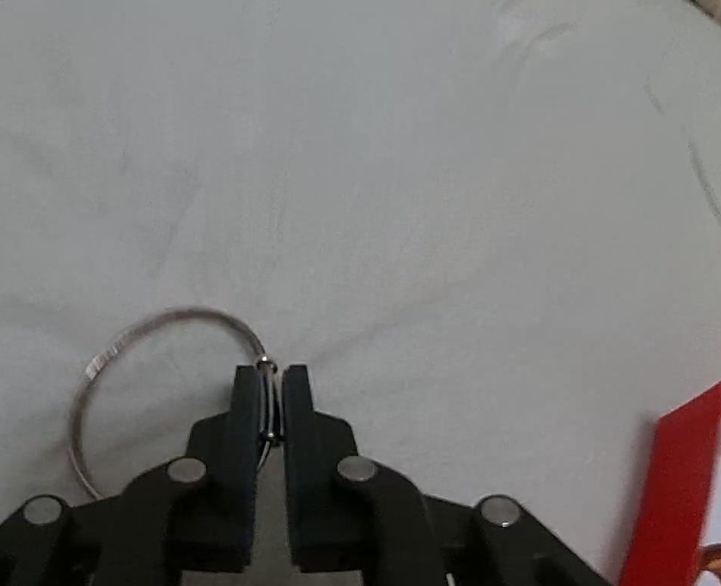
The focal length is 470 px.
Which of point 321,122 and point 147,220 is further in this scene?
point 321,122

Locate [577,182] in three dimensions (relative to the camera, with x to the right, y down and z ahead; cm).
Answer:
(12.0, -5.6, 23.0)

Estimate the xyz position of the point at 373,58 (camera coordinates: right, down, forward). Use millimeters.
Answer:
(12, -139, 256)

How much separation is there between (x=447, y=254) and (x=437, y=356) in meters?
0.045

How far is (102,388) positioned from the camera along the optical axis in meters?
0.133

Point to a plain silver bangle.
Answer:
(125, 344)

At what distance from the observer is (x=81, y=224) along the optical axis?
0.530 ft

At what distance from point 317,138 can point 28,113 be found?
15.8cm

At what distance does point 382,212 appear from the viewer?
0.192 m

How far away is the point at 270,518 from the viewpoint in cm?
12.5

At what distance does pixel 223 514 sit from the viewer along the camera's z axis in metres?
0.068

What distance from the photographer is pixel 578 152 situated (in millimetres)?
246

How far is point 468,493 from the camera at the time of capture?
14.0 cm

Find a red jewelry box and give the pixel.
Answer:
(681, 460)

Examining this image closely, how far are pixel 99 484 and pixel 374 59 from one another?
0.843ft

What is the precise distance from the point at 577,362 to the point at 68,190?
0.734ft

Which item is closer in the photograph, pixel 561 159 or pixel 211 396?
pixel 211 396

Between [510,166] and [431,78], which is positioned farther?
[431,78]

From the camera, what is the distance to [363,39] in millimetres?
267
